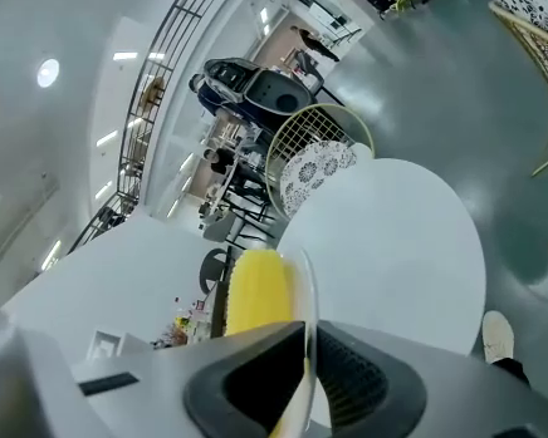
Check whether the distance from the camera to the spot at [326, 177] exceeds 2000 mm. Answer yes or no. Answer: No.
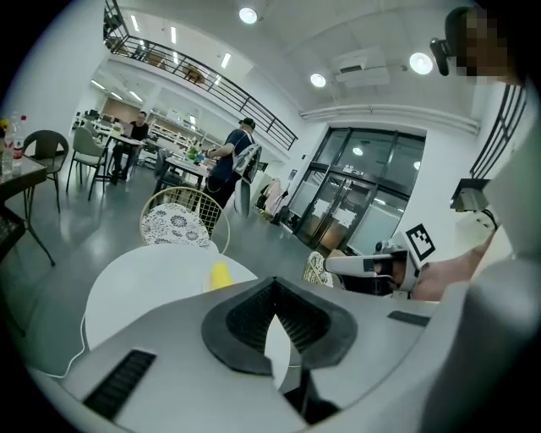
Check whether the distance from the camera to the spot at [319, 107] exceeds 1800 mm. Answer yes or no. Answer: Yes.
